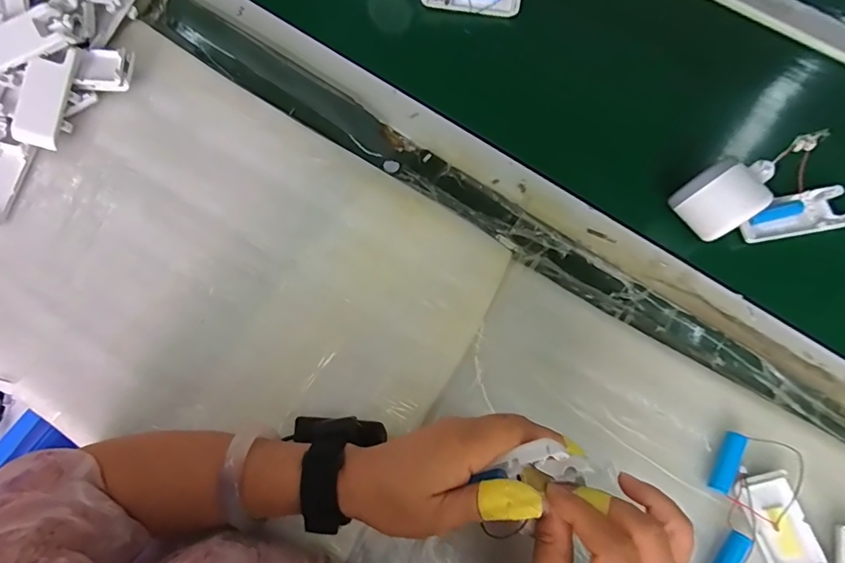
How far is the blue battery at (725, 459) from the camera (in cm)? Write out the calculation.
Edge pixels: (737, 432), (718, 492)
Actual size: about 5.1 cm
Size in pixels = sqrt((737 - 718)^2 + (492 - 432)^2) = 63 px
Focal length: about 460 px
Distance from the camera = focal length * actual size / size in pixels = 460 * 5.1 / 63 = 37.2 cm
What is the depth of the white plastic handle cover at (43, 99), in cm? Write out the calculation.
Edge pixels: (72, 48), (48, 150)
Actual size: about 10.1 cm
Size in pixels = sqrt((72 - 48)^2 + (150 - 48)^2) = 105 px
Distance from the camera = focal length * actual size / size in pixels = 460 * 10.1 / 105 = 44.2 cm
